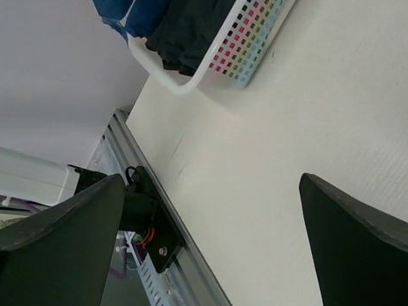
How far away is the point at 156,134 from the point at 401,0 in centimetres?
43.2

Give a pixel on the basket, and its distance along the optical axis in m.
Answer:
[257,26], 0.400 m

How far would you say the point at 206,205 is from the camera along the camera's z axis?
1.566ft

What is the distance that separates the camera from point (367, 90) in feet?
1.088

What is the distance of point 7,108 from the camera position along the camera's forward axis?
0.677 m

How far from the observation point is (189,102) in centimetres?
56.8

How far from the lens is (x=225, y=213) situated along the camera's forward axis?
445 mm

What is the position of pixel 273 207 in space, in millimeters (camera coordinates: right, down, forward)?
(79, 62, 389)

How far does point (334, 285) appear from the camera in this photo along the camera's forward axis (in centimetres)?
10.9

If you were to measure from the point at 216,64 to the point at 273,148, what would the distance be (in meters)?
0.120

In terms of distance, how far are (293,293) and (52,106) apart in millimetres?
598

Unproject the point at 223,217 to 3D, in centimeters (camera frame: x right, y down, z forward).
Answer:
(2.5, 8.5, 44.8)

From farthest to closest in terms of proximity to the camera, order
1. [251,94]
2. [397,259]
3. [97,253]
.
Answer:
[251,94], [97,253], [397,259]

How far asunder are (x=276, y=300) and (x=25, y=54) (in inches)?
23.40

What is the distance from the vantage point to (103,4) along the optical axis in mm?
391

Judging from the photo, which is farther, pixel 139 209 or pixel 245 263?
pixel 139 209

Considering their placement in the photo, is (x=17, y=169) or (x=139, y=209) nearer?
(x=17, y=169)

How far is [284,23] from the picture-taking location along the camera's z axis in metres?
0.439
